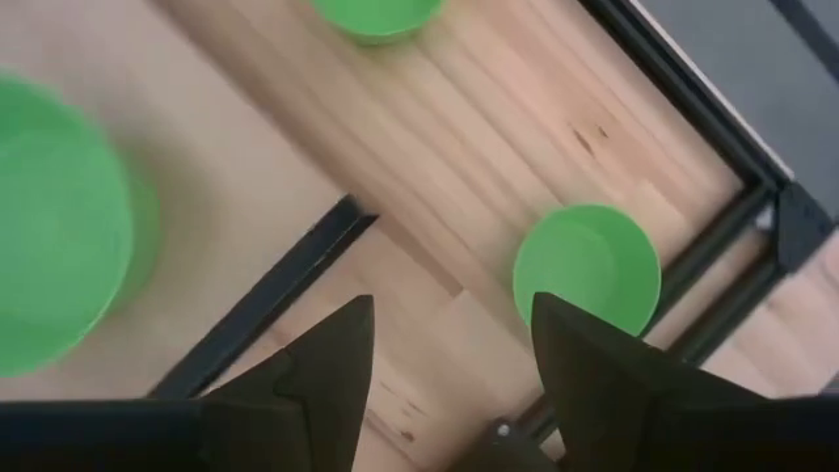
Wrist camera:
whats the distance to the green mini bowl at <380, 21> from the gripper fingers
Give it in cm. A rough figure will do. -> Roughly 29 centimeters
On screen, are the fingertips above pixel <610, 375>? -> Yes
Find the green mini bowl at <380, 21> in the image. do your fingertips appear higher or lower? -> Lower
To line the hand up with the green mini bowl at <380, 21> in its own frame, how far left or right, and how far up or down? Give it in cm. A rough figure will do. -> 4 centimeters left / 10 centimeters up
